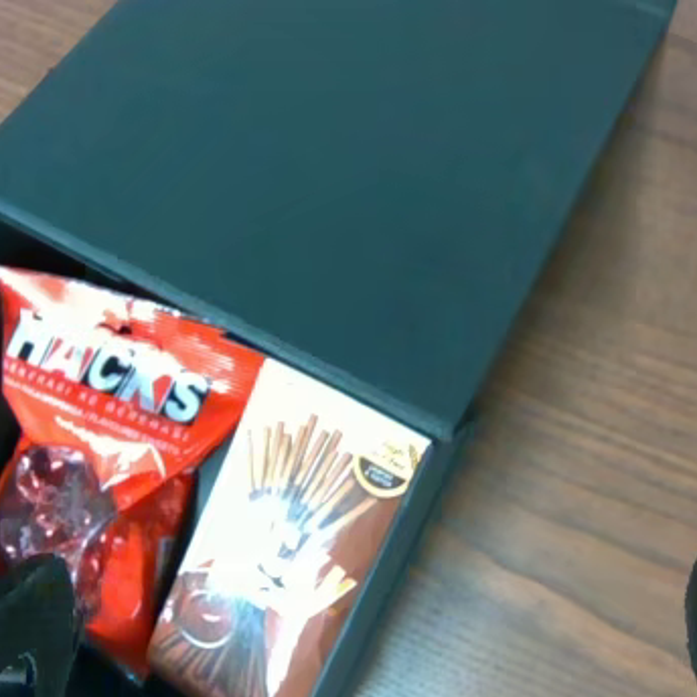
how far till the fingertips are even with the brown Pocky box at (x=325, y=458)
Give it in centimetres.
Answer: approx. 14.2 cm
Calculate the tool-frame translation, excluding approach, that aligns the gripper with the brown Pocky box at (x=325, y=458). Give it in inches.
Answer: left: 0.7 in / down: 2.7 in
